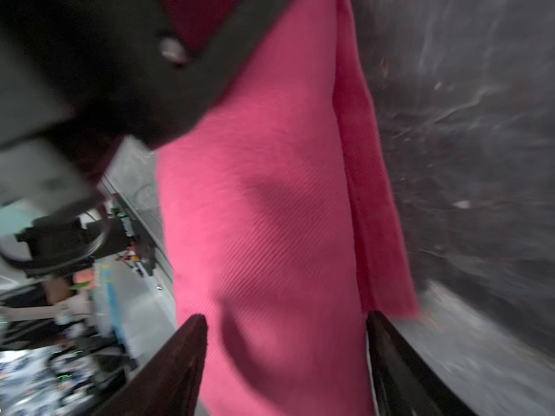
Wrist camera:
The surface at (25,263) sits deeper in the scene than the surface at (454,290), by 20.8cm.
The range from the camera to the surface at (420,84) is 10.0cm.
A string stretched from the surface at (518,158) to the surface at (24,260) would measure 48.7cm.
